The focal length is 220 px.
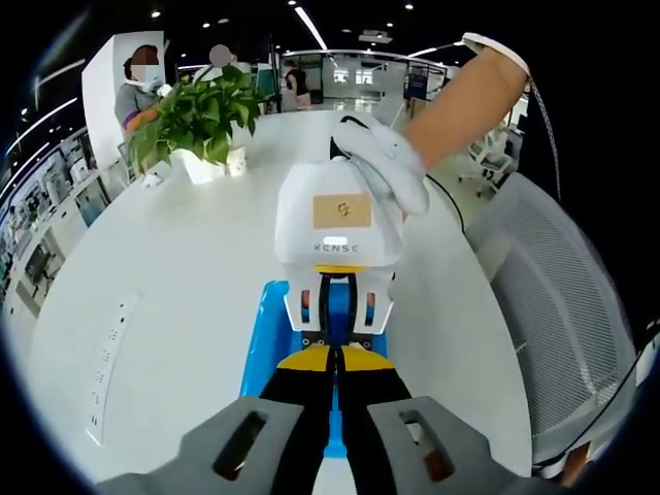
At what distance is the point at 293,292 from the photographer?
0.164 meters

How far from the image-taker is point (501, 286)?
28.8cm

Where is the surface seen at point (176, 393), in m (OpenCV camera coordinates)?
(-0.182, 0.168, 0.159)

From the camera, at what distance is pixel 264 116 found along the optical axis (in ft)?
4.516

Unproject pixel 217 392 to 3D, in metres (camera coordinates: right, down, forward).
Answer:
(-0.127, 0.156, 0.172)

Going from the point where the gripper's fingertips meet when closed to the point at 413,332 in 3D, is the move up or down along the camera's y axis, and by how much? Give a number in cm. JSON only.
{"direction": "down", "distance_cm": 4.1}

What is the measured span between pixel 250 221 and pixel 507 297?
0.479 metres

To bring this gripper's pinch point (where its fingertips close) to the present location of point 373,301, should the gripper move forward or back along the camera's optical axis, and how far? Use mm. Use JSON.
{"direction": "forward", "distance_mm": 44}

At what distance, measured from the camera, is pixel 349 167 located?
0.098m

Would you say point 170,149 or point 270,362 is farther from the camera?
point 170,149

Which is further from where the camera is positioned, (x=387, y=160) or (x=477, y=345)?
(x=477, y=345)

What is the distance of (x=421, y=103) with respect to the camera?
3.700 metres

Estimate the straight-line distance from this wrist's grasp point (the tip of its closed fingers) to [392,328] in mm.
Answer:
142

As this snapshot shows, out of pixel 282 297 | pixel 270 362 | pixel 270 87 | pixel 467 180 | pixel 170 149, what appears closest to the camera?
pixel 270 362

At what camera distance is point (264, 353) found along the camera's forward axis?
191 millimetres

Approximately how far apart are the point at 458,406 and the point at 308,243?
0.234 m

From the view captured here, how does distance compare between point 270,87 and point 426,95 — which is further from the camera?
point 426,95

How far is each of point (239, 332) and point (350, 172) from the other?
0.224 metres

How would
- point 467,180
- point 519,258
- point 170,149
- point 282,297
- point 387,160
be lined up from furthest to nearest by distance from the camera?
point 467,180, point 170,149, point 519,258, point 282,297, point 387,160

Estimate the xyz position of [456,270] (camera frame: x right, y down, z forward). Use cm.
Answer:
(19.0, 3.5, 29.9)

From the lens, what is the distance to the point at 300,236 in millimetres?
95

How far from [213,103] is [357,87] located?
5826 mm

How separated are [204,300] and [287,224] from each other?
23.9 centimetres

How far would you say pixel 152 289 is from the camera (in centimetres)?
26.2

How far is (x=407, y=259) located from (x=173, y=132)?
575mm

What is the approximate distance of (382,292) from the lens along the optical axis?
0.158 meters

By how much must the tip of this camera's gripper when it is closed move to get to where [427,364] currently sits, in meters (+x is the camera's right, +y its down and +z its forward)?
(0.100, 0.071, 0.086)
